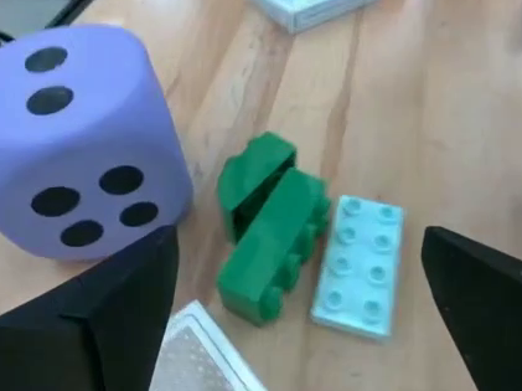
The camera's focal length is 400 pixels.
[request] A crop window is centered on the purple die located at (68, 135). To re-center it on the pale teal block located at (358, 265), which way should it slide, right or left?
[reply] right
[request] To make space for a caption beside the purple die located at (68, 135), away from the pale teal block located at (358, 265), should the image be padded on the left or right edge?
[reply] left
